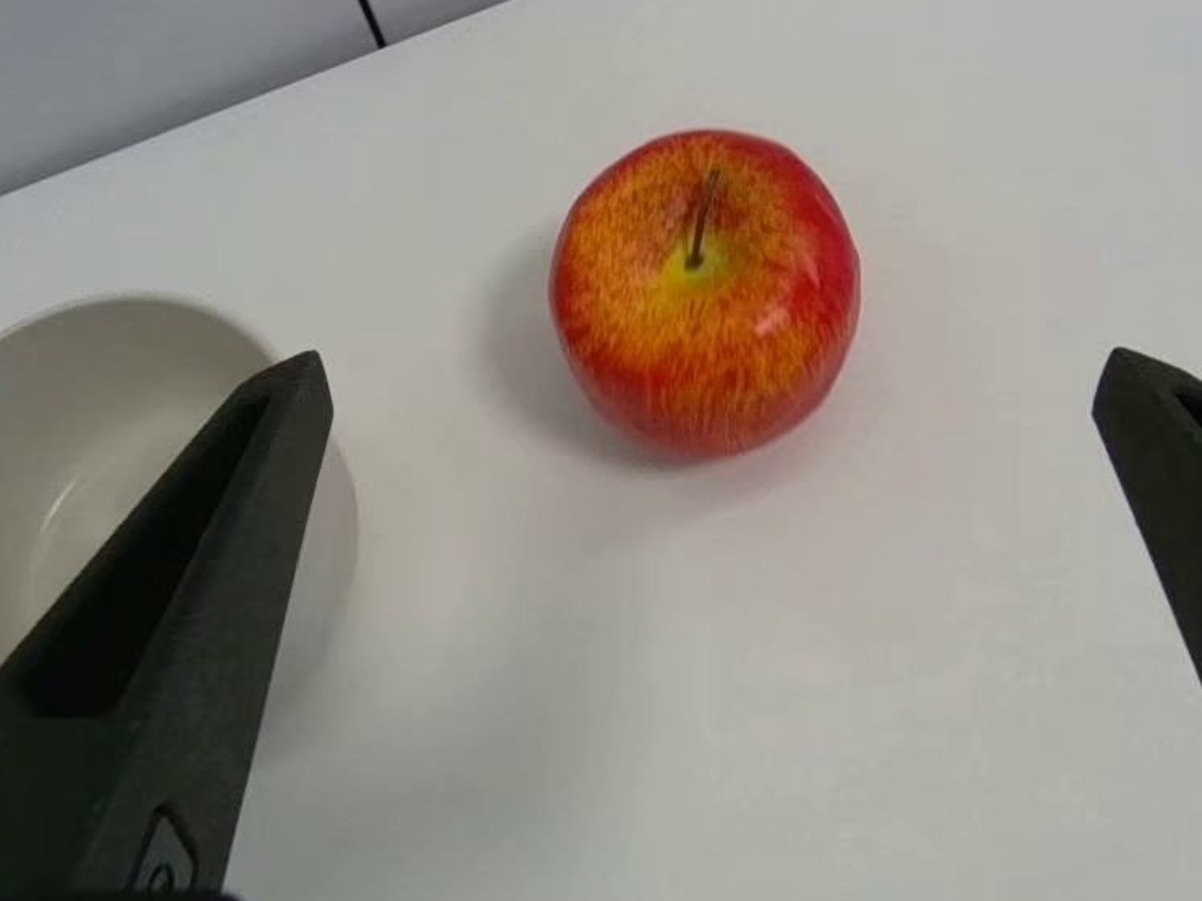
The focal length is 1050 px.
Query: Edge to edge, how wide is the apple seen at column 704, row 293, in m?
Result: I'd say 0.074 m.
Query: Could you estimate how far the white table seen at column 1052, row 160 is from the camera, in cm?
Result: Depth: 32.7 cm.
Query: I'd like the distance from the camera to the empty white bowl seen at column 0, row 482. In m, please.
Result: 0.279 m, roughly.
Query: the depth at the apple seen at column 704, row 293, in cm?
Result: I'd estimate 24.2 cm.
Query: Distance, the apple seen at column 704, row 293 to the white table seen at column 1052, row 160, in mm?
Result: Estimated: 151 mm.
